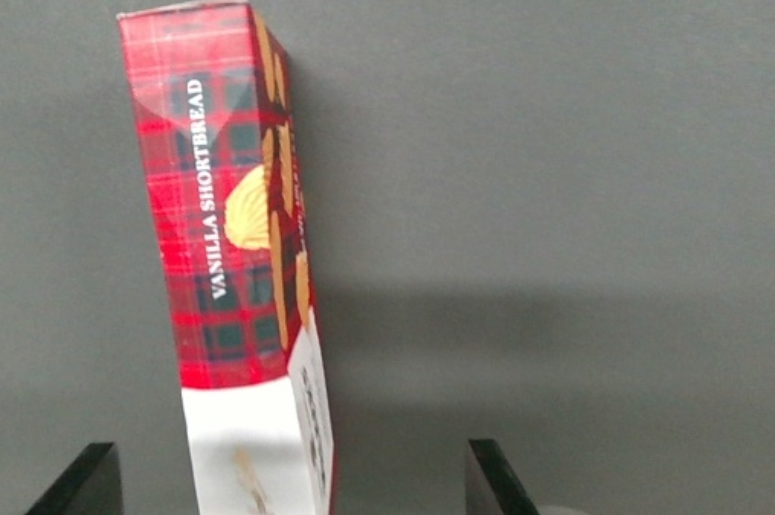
Query: After a 60 millimeters push forward along its pointing axis, is the end effector still shy of the red cookie box seen at column 223, row 264?
Result: nope
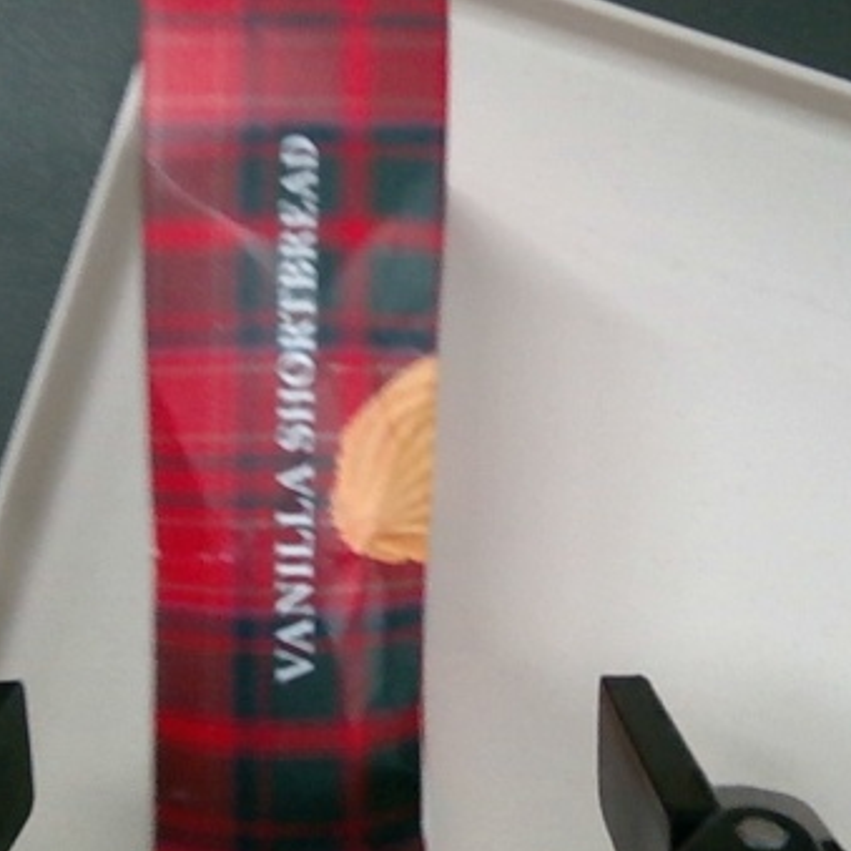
Query: After a 100 millimeters push forward along its pointing axis, is the end effector still shy of the cream-white tray seen at column 774, row 485?
Result: nope
